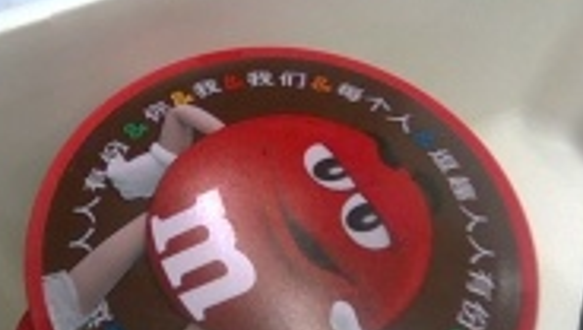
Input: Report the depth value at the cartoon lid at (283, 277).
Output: It's 8.1cm away.
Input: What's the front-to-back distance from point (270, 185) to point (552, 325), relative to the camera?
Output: by 7.8cm
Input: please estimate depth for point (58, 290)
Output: Looks like 8.0cm.
